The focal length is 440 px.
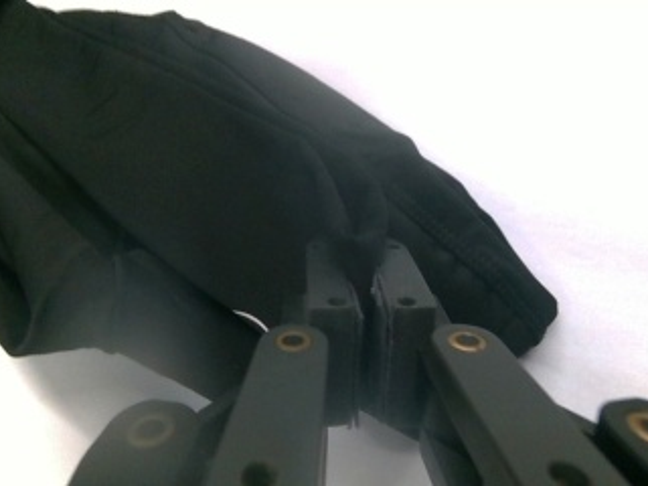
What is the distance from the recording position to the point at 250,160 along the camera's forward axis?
0.475 feet

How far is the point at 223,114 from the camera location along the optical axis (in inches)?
6.17

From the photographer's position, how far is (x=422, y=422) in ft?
0.256

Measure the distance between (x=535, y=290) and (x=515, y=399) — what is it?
0.057m

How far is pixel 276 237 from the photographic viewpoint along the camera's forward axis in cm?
13.1

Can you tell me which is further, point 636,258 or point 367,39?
point 367,39

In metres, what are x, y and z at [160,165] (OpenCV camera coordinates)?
(-0.056, -0.027, 0.150)

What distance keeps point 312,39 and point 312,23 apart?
1.6 cm

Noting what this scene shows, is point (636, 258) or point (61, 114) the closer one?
point (636, 258)

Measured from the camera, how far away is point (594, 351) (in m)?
0.123

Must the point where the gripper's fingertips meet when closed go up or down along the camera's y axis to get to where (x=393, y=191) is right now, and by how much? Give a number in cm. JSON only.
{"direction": "up", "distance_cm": 2.2}

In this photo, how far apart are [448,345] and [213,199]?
0.311 ft

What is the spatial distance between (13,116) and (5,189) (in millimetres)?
41

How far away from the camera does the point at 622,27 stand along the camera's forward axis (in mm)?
198

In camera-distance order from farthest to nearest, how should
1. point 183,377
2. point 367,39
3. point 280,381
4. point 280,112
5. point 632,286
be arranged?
point 367,39, point 280,112, point 632,286, point 183,377, point 280,381

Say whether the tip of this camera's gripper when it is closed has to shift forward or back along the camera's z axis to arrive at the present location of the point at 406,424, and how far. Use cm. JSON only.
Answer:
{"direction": "back", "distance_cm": 3.3}

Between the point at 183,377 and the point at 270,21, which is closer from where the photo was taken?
the point at 183,377

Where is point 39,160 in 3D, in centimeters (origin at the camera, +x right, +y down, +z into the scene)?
(-10.7, -3.1, 16.2)

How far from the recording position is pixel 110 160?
155mm

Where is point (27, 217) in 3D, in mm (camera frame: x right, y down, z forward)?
(-95, -8, 138)

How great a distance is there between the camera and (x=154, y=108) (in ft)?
0.534

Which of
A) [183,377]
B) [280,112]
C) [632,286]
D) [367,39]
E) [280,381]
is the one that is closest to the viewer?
[280,381]

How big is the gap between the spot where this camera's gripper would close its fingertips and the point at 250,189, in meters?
0.047

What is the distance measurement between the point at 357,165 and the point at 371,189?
0.012m

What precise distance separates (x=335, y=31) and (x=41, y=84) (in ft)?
0.465

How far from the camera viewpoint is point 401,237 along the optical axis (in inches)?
4.81

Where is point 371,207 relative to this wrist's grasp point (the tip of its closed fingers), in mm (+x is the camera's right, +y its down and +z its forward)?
(7, -16, 10)
